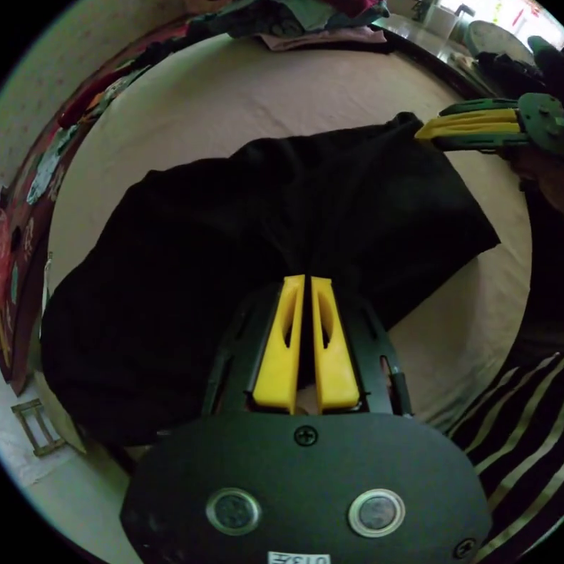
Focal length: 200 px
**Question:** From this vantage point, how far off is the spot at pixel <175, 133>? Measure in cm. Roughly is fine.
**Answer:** It's 26 cm away.

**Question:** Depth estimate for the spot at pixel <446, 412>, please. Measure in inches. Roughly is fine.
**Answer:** That's 7 in.

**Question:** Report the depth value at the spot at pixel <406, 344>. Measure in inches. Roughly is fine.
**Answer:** Roughly 8 in.

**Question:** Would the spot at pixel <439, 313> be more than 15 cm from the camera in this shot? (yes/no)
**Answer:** Yes.

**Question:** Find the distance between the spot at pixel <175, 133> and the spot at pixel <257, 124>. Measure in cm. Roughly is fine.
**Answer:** About 15 cm, straight-line.

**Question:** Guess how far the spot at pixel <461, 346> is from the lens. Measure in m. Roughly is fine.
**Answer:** About 0.19 m from the camera.

